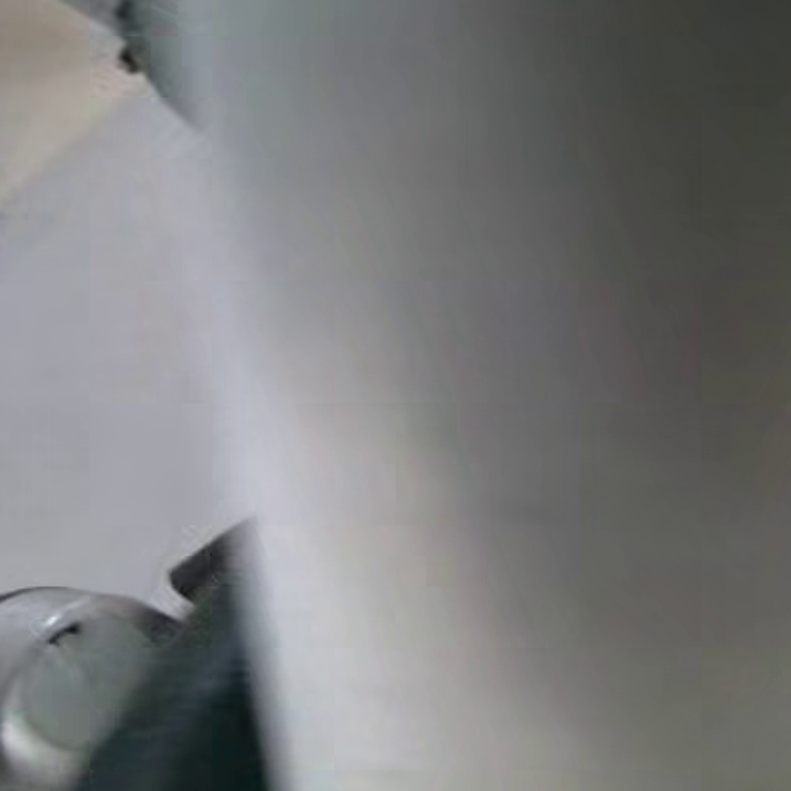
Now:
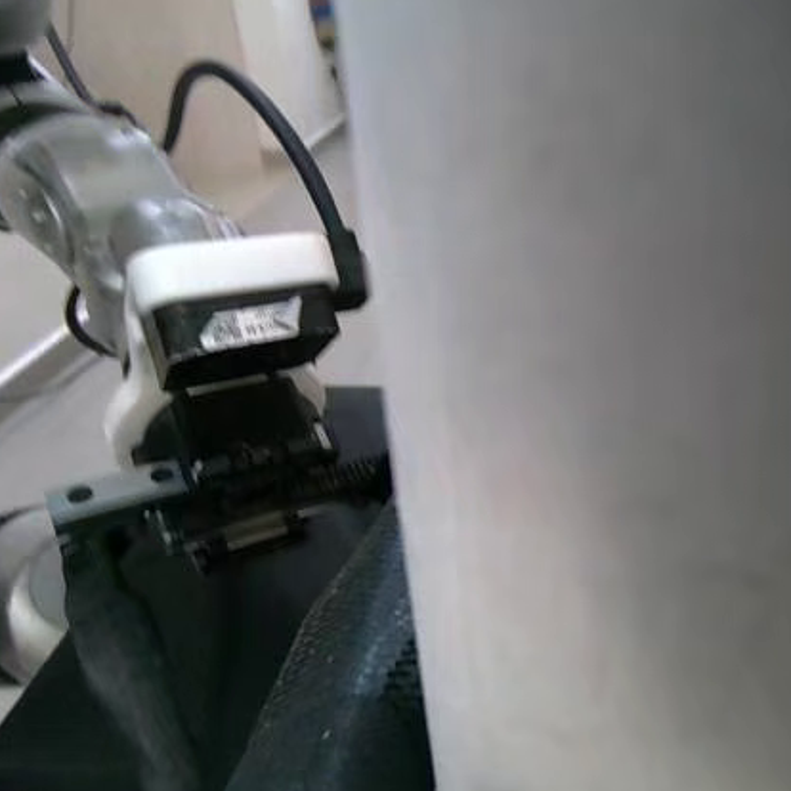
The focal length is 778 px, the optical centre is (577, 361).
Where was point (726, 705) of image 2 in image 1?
out of view
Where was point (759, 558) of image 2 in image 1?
out of view
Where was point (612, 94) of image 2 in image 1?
out of view
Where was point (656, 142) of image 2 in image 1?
out of view
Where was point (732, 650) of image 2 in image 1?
out of view
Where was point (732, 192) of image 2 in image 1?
out of view
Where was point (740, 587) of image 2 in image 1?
out of view
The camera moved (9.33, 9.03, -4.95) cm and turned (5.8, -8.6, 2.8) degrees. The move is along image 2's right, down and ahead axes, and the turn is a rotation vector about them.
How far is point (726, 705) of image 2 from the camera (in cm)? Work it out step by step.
In image 1: out of view, so can't triangulate
Estimated depth: about 5.8 cm
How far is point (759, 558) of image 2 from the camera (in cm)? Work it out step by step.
In image 1: out of view, so can't triangulate
Estimated depth: about 5.2 cm
